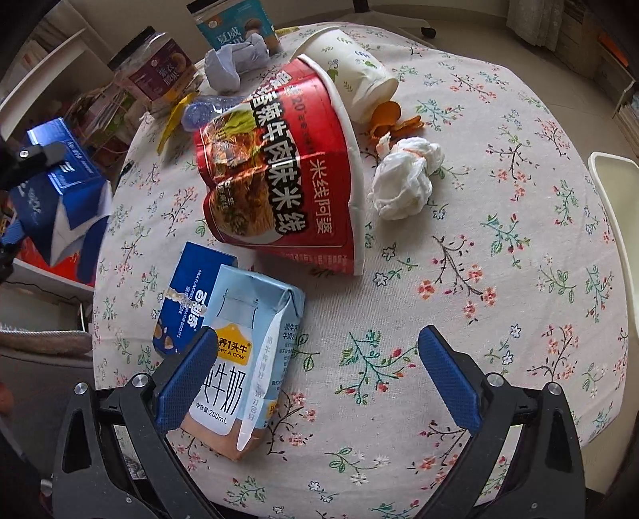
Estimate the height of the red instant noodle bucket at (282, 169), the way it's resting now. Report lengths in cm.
In this pose, the height of the red instant noodle bucket at (282, 169) is 8.0 centimetres.
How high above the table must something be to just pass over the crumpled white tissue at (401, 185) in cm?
Measured up from the table, the highest point of the crumpled white tissue at (401, 185) is at 4.2 centimetres.
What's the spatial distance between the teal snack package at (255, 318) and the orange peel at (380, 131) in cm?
The direct distance between the teal snack package at (255, 318) and the orange peel at (380, 131) works out to 16.0 centimetres.
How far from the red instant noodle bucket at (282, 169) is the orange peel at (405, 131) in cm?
Measured point to point, the orange peel at (405, 131) and the red instant noodle bucket at (282, 169) are 12.3 centimetres apart.
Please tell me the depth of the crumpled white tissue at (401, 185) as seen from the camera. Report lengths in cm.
The distance from the camera to the crumpled white tissue at (401, 185) is 13.1 centimetres.
